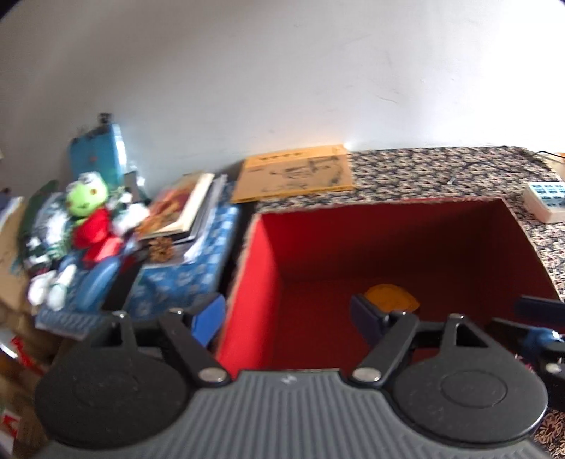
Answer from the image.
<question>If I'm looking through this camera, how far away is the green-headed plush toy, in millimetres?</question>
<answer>498</answer>
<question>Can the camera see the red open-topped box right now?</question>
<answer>yep</answer>
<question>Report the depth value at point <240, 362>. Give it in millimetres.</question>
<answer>205</answer>
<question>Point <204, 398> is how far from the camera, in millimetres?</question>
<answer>51</answer>
